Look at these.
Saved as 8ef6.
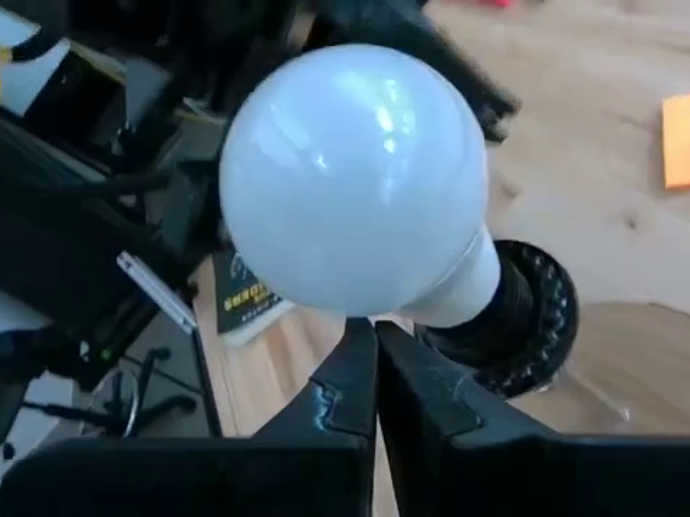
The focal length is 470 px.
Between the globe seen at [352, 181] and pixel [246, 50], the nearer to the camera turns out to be the globe seen at [352, 181].
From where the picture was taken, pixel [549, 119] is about 41.8 cm away.
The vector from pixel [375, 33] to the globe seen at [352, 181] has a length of 7.0 cm.
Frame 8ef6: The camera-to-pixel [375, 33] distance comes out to 13.4 cm.
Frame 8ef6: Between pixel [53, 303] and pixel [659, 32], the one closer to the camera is pixel [659, 32].
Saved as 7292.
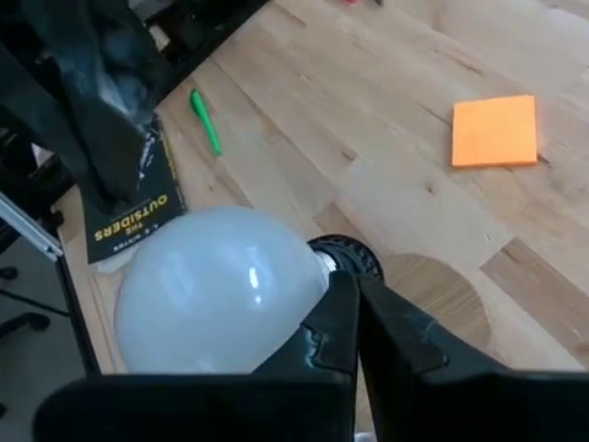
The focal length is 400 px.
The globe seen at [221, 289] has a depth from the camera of 9.9 cm.
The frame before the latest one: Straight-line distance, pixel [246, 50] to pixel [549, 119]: 34.8 cm.
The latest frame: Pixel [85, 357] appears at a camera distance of 51.5 cm.
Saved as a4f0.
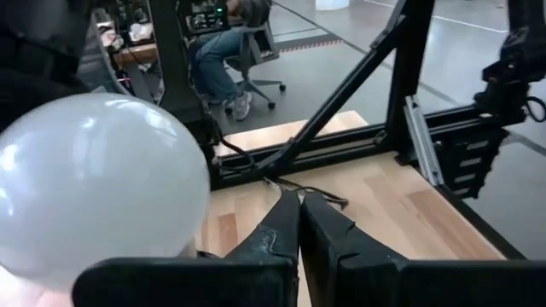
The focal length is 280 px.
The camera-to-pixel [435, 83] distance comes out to 249.4 cm.
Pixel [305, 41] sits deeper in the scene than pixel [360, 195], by 330.9 cm.
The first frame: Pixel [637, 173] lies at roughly 34.8 cm from the camera.
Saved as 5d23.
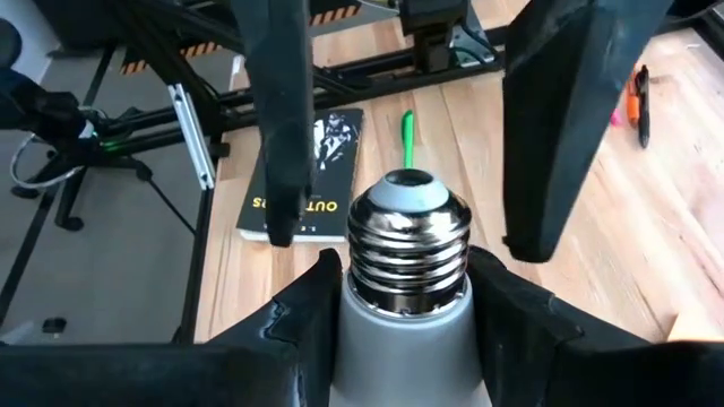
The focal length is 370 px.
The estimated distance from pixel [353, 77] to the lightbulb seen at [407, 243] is 54.0 cm.
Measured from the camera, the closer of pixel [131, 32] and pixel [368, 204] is pixel [368, 204].
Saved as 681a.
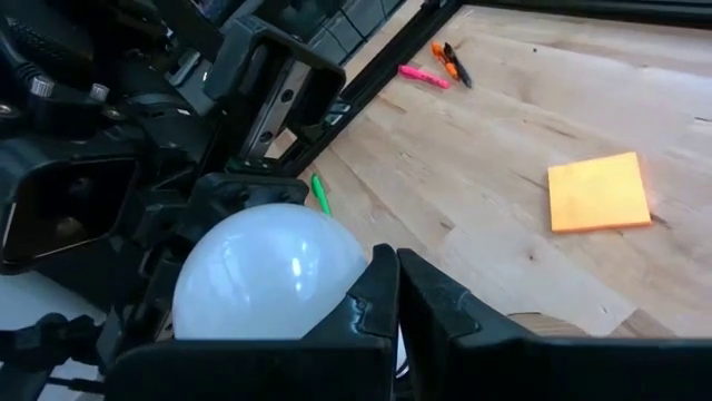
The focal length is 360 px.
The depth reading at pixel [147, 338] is 18.0 cm.
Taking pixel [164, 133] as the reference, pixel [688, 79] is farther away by 18.2 cm.
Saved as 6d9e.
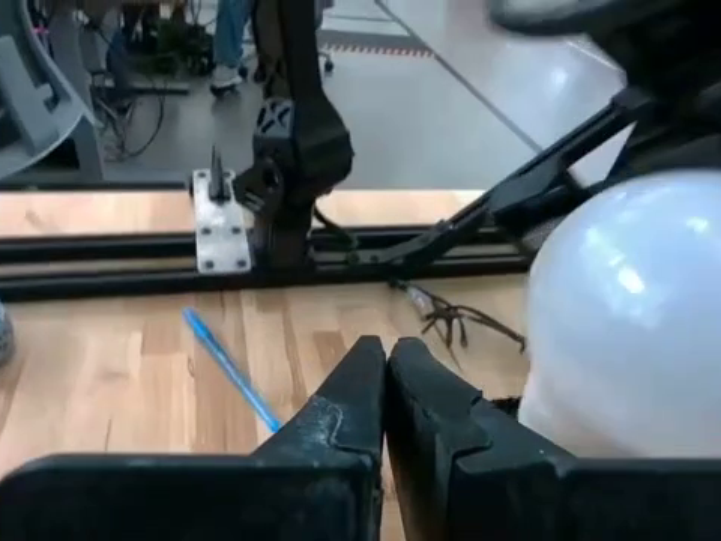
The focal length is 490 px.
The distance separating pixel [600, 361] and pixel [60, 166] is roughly 193.0 cm.
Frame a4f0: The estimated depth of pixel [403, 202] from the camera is 42.1 cm.
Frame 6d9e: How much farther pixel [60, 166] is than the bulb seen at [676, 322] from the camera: 155.1 cm.
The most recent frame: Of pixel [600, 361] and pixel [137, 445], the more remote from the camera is pixel [137, 445].
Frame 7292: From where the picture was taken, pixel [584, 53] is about 37.5 cm away.
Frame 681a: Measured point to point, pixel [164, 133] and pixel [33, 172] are 5.3 cm apart.
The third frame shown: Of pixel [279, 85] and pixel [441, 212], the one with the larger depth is pixel [279, 85].
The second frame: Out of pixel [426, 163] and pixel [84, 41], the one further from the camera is pixel [426, 163].
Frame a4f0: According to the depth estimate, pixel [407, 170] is 47.9 cm from the camera.
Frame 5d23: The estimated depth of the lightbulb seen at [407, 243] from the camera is 7.3 cm.
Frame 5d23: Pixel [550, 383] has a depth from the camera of 6.1 cm.
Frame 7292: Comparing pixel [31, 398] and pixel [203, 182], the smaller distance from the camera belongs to pixel [203, 182].
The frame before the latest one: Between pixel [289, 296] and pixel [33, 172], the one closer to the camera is pixel [289, 296].
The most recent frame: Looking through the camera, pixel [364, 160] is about 240.6 cm away.
